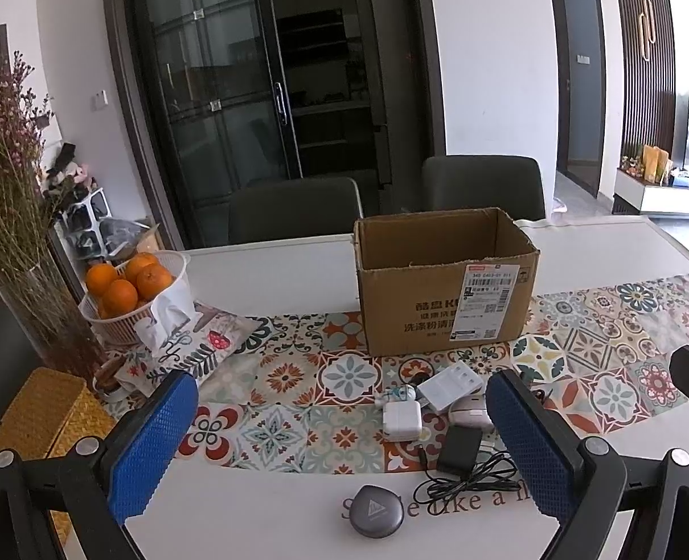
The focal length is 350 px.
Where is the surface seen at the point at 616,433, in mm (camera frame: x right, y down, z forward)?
(344, 196, 310)

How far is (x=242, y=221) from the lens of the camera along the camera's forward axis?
0.920m

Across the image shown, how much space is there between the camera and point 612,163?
2191mm

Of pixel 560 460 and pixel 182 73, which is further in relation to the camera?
pixel 182 73

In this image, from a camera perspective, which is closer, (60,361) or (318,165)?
(60,361)

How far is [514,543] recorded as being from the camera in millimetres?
248

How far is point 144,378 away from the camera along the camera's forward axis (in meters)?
0.448

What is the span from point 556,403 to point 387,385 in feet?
0.765

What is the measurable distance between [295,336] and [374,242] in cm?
19.9

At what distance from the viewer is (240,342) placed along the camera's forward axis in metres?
0.548

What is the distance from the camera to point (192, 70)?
4.650ft

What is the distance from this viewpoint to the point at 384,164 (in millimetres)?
1807

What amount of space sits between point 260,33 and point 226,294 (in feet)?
4.432

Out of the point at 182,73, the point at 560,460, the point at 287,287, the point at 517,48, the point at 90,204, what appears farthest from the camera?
the point at 90,204

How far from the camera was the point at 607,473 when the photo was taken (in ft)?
0.171

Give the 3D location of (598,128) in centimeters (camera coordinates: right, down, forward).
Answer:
(264.4, -155.7, 268.0)

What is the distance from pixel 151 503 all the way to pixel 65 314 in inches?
13.39

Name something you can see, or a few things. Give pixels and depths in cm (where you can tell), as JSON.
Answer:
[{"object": "grey round puck", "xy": [375, 510], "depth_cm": 28.8}, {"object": "tissue pouch", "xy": [197, 336], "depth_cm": 49.4}, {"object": "yellow woven box", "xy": [40, 428]}, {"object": "white flat case", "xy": [451, 386], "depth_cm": 41.6}, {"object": "white charger", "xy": [402, 420], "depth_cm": 37.4}, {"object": "open cardboard box", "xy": [445, 280], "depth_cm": 41.4}]
